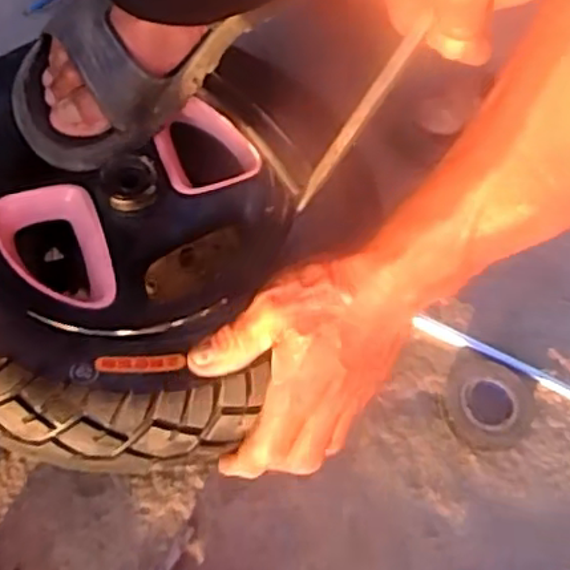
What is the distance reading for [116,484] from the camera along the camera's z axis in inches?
19.83

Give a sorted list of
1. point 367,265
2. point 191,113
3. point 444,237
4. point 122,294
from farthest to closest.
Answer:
point 191,113
point 122,294
point 367,265
point 444,237

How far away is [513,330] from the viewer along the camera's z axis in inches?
22.72

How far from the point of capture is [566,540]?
0.51m

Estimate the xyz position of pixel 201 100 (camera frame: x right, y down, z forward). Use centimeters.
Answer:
(-6.1, -13.5, 53.5)

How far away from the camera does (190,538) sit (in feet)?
1.62

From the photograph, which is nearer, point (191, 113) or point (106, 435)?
point (106, 435)

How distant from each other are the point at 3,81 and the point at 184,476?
0.30m

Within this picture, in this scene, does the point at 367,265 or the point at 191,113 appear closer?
the point at 367,265

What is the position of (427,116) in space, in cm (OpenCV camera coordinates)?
(12.1, -14.5, 63.8)

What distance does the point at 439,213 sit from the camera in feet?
1.19

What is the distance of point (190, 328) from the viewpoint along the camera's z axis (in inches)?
18.12

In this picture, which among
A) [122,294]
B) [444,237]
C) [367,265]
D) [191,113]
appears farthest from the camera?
[191,113]

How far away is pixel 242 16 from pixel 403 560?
0.38 meters

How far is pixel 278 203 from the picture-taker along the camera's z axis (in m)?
0.51

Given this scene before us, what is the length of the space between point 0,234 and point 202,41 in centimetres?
19.0

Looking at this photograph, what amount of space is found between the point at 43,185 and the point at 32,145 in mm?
30

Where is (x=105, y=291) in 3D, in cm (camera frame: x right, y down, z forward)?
(-11.2, 0.3, 47.4)

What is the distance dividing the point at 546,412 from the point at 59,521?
32.8 cm

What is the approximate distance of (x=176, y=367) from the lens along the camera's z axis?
0.45 m

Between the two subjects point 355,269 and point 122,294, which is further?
point 122,294

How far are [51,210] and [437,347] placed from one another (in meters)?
0.29

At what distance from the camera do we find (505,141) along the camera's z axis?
12.49 inches
